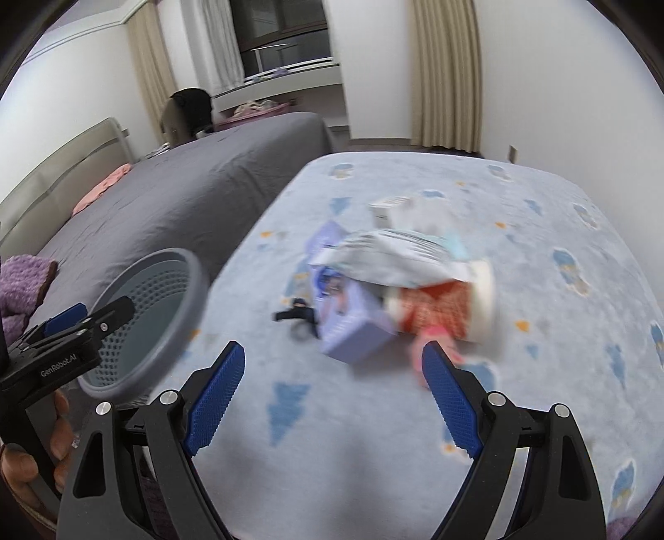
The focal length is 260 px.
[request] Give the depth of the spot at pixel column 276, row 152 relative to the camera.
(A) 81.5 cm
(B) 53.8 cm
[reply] A
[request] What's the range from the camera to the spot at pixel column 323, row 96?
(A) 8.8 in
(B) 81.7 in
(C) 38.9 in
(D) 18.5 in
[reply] B
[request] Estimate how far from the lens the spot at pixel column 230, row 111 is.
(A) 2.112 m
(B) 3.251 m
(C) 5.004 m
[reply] A
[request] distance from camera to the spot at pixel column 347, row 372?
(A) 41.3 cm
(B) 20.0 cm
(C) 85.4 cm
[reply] B
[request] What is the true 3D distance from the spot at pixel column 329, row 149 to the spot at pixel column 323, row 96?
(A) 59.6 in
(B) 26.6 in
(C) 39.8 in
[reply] A
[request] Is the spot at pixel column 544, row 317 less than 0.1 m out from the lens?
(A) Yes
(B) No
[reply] B
